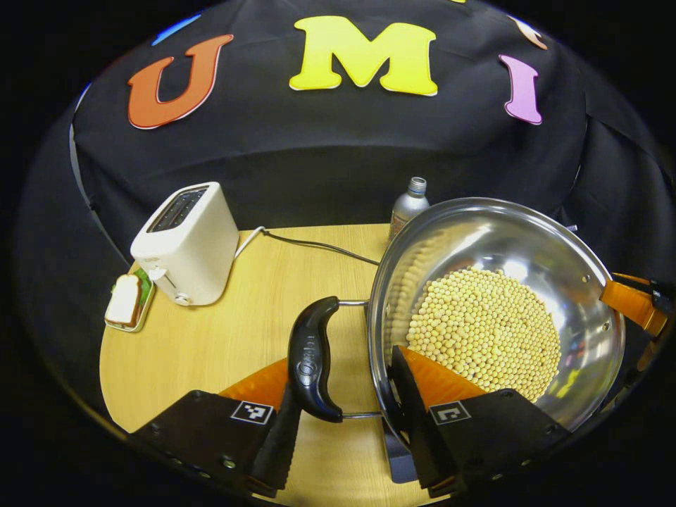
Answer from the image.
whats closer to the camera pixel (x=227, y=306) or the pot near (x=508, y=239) pot near (x=508, y=239)
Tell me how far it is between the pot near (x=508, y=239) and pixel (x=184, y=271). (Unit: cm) 43.2
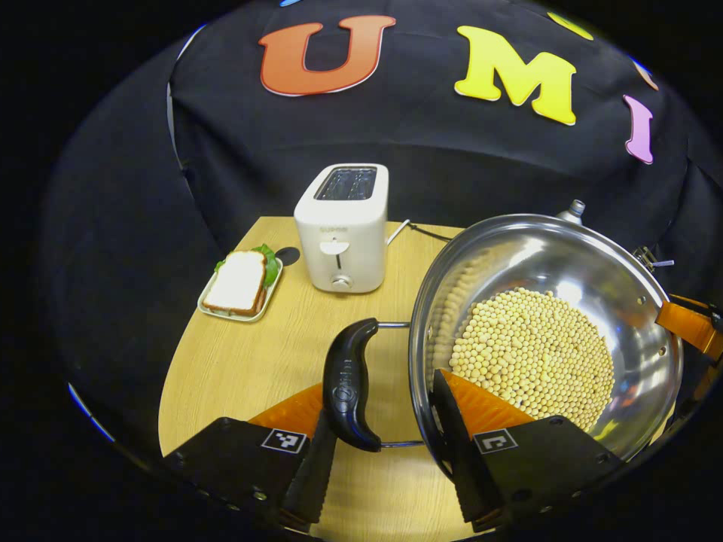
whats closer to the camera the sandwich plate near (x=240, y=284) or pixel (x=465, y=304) pixel (x=465, y=304)
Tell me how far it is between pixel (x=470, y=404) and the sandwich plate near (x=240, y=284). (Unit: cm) 36.4
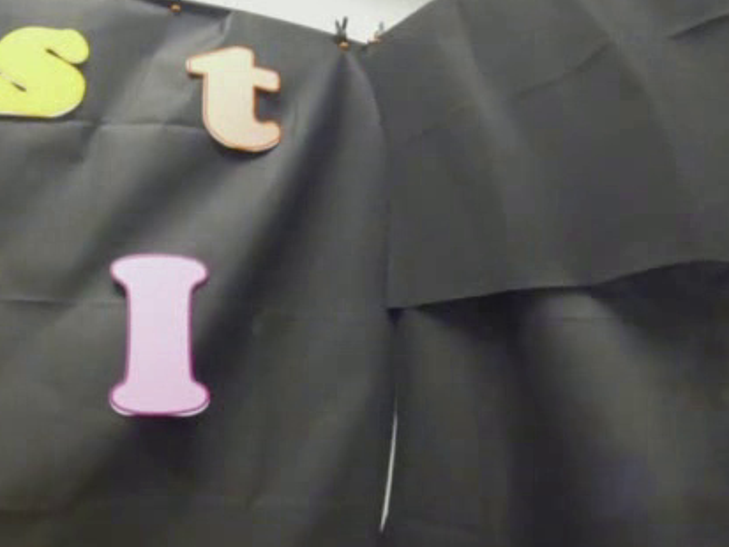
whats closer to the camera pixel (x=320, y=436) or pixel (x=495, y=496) pixel (x=495, y=496)
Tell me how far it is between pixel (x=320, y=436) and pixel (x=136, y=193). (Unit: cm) 60.2
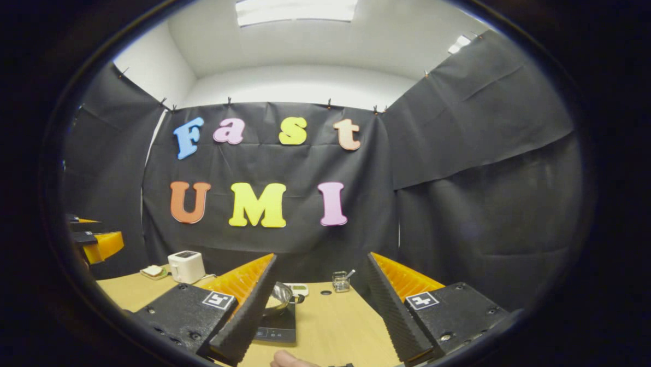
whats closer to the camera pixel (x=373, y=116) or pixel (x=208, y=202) pixel (x=208, y=202)
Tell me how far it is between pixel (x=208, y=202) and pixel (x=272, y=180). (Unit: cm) 47.4
